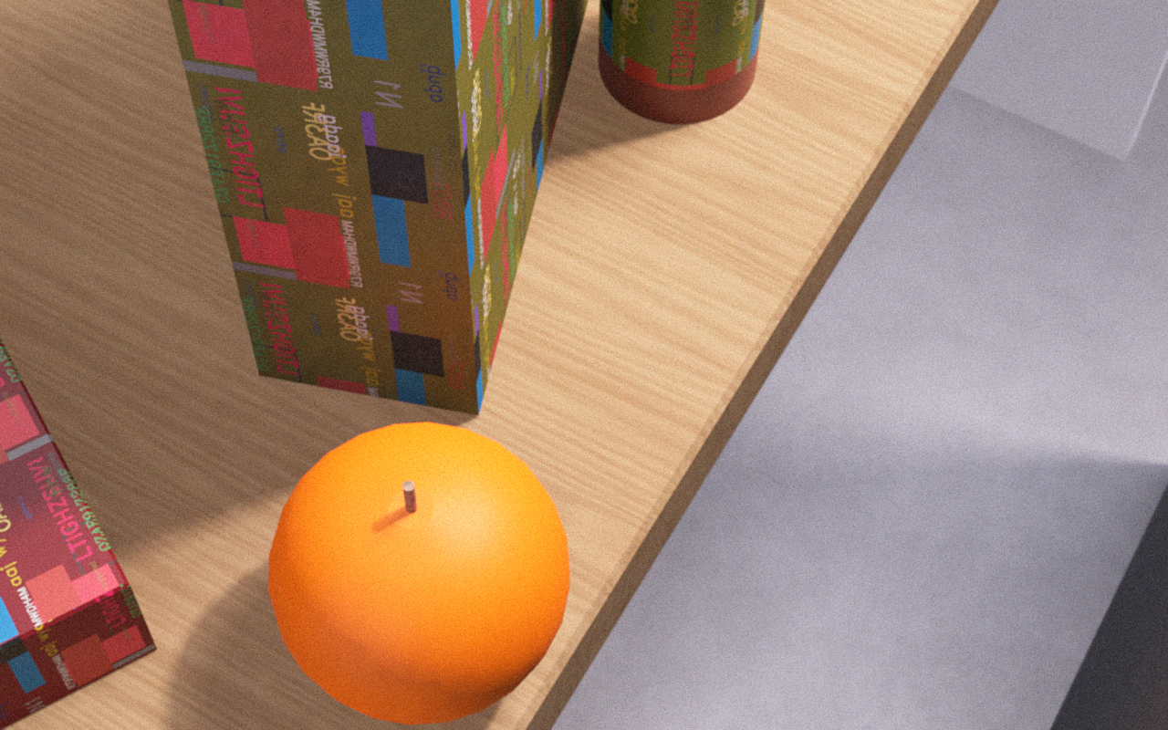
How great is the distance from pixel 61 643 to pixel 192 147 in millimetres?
159

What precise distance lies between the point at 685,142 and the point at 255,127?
16.3 cm

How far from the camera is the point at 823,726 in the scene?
1.108m

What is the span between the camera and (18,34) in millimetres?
573

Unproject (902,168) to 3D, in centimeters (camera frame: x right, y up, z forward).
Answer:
(20.4, 12.6, 130.5)

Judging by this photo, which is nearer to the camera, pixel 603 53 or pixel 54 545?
pixel 54 545

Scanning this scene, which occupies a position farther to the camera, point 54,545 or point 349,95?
point 54,545

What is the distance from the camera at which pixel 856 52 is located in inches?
22.53

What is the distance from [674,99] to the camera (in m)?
0.549

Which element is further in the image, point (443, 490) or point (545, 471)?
point (545, 471)

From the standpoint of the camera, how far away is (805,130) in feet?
1.830

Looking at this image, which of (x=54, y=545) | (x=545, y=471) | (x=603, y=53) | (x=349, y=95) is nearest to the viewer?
(x=349, y=95)

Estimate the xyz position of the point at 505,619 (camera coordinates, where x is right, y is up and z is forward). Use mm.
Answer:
(-16, -53, 428)

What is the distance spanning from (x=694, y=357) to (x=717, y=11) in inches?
3.49

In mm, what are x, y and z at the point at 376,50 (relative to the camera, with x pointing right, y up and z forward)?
(-40, 61, 394)

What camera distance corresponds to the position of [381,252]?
454mm

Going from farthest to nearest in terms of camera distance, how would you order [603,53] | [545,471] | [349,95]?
[603,53], [545,471], [349,95]

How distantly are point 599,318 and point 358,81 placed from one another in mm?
138

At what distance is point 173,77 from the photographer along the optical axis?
0.565 m

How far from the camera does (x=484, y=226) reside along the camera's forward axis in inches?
18.26

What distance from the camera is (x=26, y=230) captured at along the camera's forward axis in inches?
21.17

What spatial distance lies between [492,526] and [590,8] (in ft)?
0.668

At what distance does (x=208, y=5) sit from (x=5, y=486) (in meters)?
0.130
